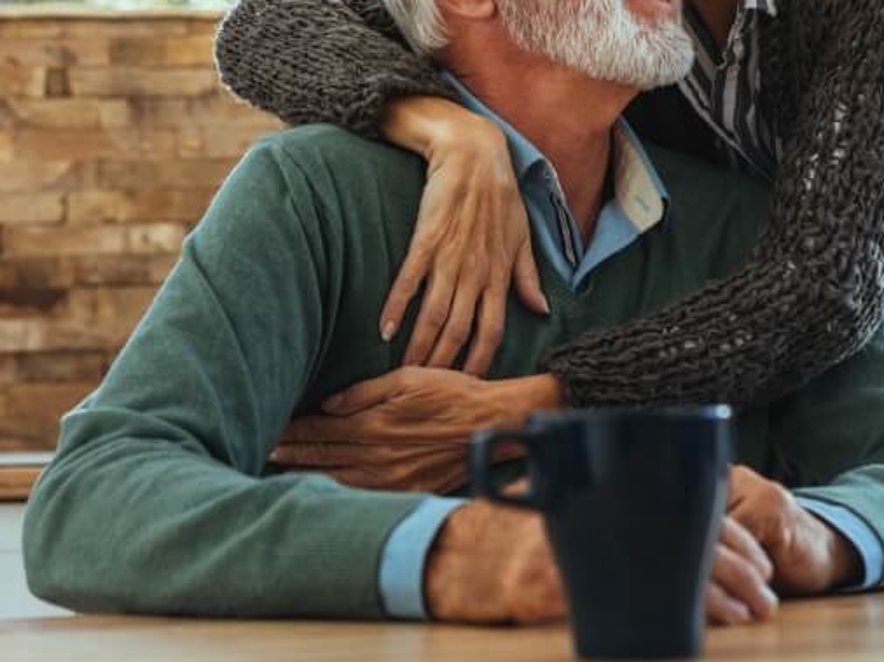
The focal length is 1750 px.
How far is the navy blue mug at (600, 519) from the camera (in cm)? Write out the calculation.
Edges: (472, 491), (728, 491)
True span: about 10.6 cm
Apparent span = 728 - 472 = 256 px
Distance from the camera = focal length * true span / apparent span = 1750 * 10.6 / 256 = 72.5 cm
